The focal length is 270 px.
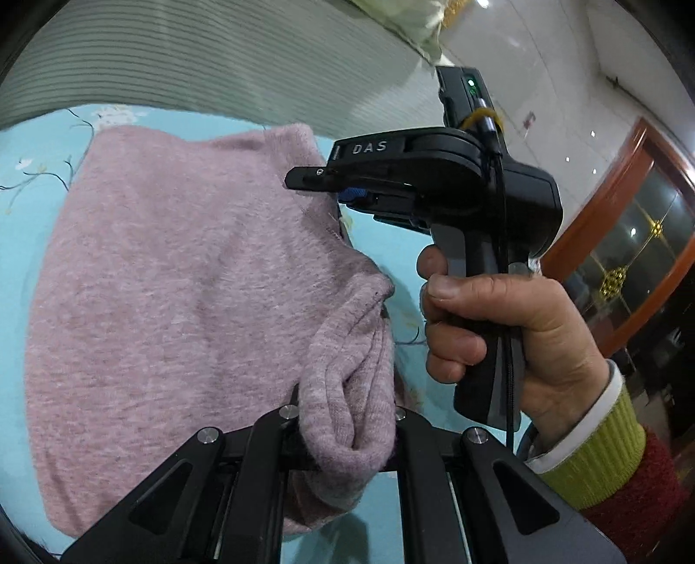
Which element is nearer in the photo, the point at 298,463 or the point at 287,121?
the point at 298,463

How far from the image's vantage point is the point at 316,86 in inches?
13.97

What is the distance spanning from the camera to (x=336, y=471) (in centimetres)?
6.8

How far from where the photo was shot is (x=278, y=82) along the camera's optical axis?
0.32m

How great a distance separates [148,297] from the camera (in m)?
0.12

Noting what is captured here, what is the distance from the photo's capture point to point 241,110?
0.32 metres

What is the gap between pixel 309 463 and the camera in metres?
0.07

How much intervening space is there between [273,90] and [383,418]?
44.8cm

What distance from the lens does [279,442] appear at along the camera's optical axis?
0.07 metres

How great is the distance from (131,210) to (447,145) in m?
0.19

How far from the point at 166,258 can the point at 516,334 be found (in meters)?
0.20

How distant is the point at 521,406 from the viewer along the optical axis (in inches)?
3.85

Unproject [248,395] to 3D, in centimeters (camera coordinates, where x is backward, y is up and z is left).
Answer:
(-11.6, -5.0, 4.5)

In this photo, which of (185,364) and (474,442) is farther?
(185,364)

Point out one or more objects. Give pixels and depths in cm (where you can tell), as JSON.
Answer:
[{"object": "pink knitted garment", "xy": [173, 282], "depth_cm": 13.4}, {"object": "wooden glass-fronted door", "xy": [629, 239]}, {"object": "turquoise flowered bedsheet", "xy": [26, 173]}]

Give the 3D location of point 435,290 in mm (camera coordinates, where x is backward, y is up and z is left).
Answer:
(-114, 0, -41)

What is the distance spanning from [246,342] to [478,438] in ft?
0.38

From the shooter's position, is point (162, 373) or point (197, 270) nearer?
point (162, 373)
